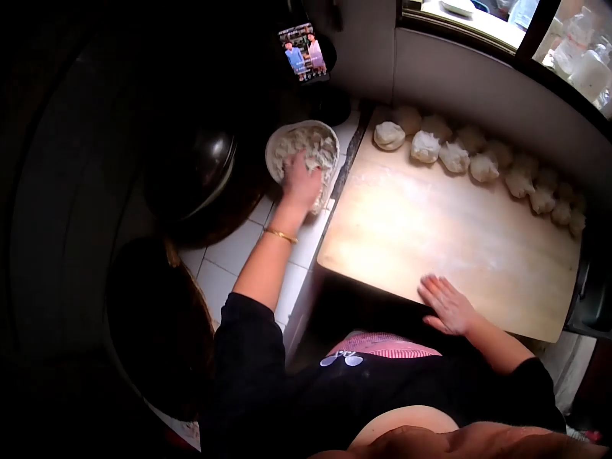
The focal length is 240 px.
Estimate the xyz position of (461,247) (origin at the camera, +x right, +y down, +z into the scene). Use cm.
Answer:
(36.3, 4.4, 46.6)

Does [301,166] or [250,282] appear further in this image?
[301,166]

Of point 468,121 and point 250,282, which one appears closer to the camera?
point 250,282

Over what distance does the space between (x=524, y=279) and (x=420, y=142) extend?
0.472 metres

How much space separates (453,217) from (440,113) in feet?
0.927

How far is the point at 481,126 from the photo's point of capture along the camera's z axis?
0.451 metres

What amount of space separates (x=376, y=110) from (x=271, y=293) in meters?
0.549

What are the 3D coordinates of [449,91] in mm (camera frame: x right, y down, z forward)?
(408, -408, 505)

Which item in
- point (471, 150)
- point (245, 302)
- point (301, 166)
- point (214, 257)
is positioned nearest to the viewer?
point (245, 302)

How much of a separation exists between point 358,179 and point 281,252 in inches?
11.44

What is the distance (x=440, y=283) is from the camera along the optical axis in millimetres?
456

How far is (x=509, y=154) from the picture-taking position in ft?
1.389

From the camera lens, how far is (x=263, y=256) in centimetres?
36.6

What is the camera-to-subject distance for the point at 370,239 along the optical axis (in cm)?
52.3

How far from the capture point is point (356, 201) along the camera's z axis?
549mm

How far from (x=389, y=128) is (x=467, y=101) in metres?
0.289

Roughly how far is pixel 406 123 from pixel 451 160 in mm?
153

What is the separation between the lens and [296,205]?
0.401 meters

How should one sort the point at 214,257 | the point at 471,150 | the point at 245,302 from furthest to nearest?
the point at 214,257 → the point at 471,150 → the point at 245,302

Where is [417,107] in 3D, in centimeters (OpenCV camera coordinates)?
(29.1, -32.9, 51.8)

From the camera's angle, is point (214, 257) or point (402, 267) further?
point (214, 257)

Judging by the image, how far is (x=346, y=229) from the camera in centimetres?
54.3

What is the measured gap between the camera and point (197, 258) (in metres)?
0.635
